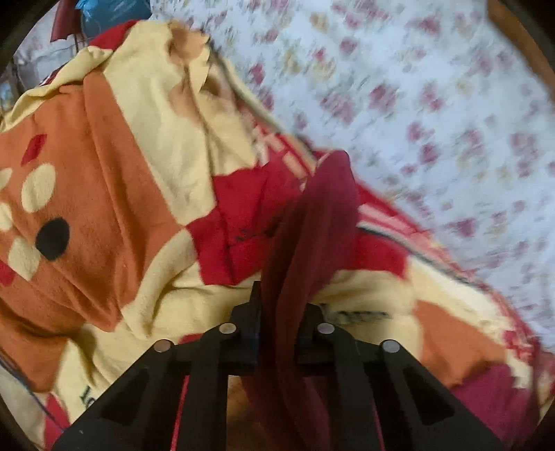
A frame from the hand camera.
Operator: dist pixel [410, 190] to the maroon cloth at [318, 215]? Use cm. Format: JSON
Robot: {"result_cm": 14.0}
